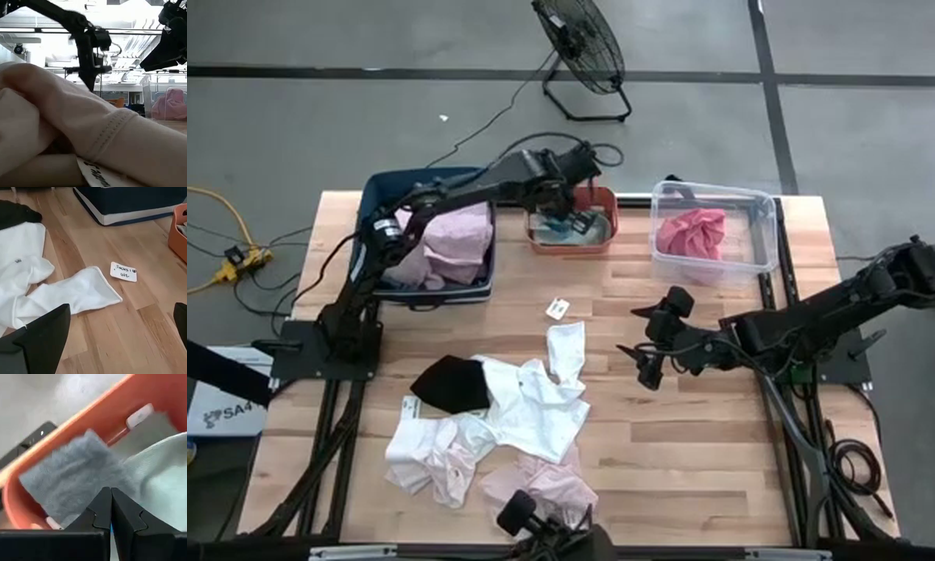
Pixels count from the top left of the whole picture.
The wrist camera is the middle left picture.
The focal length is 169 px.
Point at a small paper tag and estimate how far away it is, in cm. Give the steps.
Pixel: (124, 271)
Endpoints: (110, 268), (137, 276)
Size in the image = sqrt((137 - 110)**2 + (276 - 268)**2) = 28 px
Real size ~ 5.1 cm
Depth = focal length * real size / size in the image = 169 * 5.1 / 28 = 30.8 cm
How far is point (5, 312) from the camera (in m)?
0.22
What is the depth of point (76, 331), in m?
0.23
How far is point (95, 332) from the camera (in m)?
0.23
